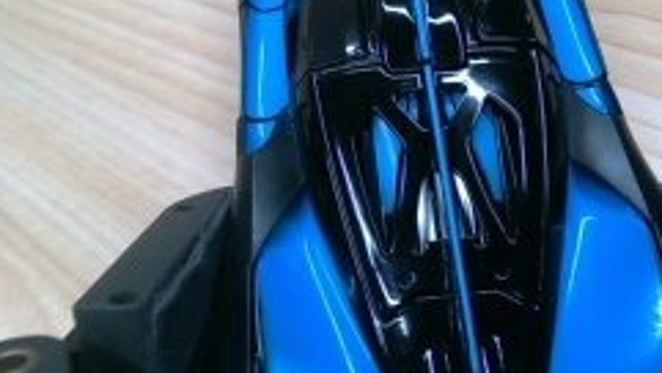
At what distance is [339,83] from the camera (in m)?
0.080

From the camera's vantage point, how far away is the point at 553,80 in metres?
0.078

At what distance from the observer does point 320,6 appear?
86 mm

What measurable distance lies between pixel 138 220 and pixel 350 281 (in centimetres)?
6.6

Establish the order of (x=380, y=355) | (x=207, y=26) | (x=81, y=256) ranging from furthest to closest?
(x=207, y=26), (x=81, y=256), (x=380, y=355)

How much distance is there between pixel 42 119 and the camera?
5.45 inches

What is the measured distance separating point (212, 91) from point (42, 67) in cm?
4.2

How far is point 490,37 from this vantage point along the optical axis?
3.11 inches

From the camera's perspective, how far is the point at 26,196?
0.423ft

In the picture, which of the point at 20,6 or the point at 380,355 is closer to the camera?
the point at 380,355

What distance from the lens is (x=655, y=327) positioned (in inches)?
2.54

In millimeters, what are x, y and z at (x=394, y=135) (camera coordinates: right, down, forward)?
(8, -6, 76)

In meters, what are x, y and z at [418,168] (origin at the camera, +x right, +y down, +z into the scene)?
(0.011, -0.002, 0.074)

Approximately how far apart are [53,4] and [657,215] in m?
0.148

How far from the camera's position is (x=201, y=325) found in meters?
0.074

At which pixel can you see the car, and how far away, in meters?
(429, 127), 0.075 meters

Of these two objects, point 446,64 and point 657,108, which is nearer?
point 446,64
